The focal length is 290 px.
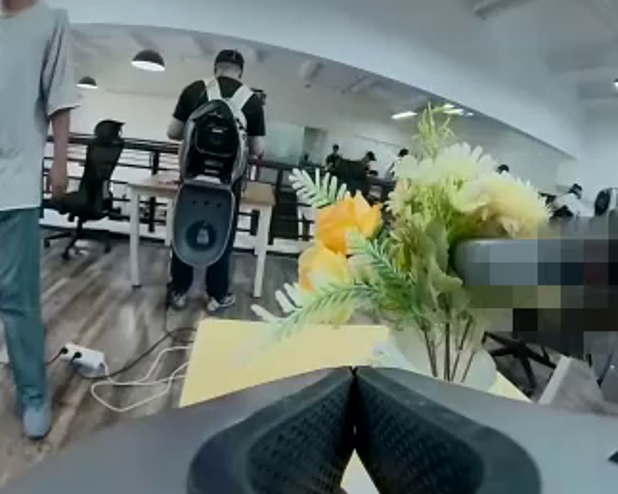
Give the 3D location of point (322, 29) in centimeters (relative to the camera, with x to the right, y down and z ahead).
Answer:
(8.7, -243.0, 275.9)

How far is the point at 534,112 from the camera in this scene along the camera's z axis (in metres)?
3.640

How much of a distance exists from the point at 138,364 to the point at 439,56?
4.426 metres

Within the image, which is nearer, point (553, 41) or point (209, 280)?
point (209, 280)

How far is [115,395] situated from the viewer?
4.135 ft

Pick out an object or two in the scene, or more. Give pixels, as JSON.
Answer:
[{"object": "flowers", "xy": [416, 228]}]

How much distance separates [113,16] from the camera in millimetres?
2287

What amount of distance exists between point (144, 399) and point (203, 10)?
3.421 m

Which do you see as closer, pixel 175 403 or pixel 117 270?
pixel 175 403

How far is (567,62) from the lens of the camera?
298.4 centimetres

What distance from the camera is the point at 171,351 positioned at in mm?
1646

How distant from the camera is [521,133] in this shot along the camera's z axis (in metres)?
3.754

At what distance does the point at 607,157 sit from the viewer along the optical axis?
3.396 m

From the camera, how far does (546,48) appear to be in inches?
118.97

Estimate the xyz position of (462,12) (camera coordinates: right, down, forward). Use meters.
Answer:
(1.997, -3.213, 2.889)

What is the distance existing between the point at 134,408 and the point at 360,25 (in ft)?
13.018

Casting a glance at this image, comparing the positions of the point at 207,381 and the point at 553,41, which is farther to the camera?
the point at 553,41

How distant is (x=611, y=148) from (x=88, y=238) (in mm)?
7788
